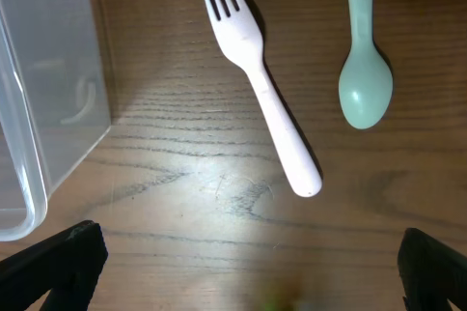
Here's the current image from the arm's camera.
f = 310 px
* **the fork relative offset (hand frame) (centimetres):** 1 to the left / 6 up / 12 forward
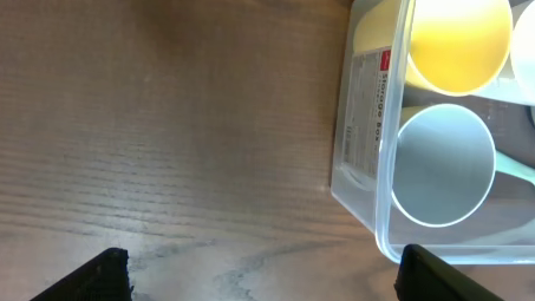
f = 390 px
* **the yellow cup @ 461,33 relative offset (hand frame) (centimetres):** 13 to the right / 2 up / 19 forward
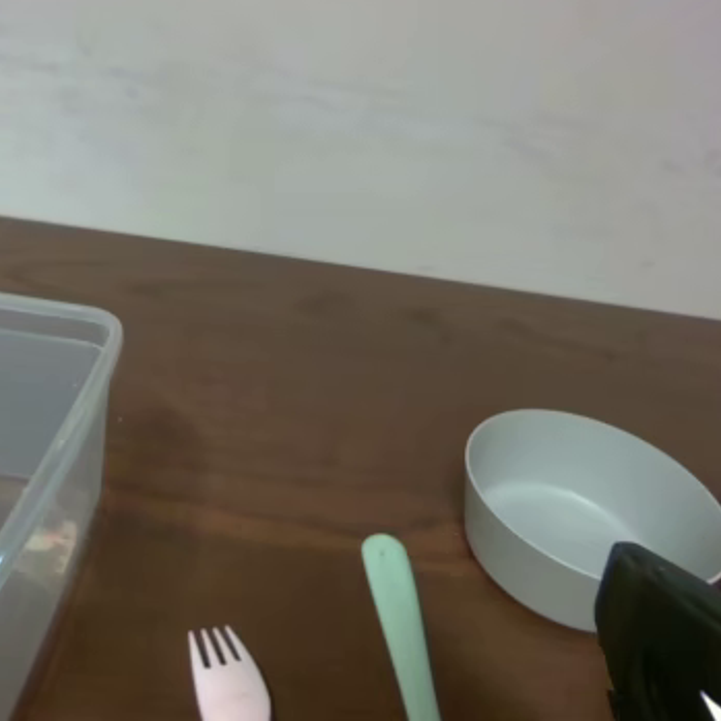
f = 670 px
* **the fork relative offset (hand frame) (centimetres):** 2 to the left / 15 down / 10 forward
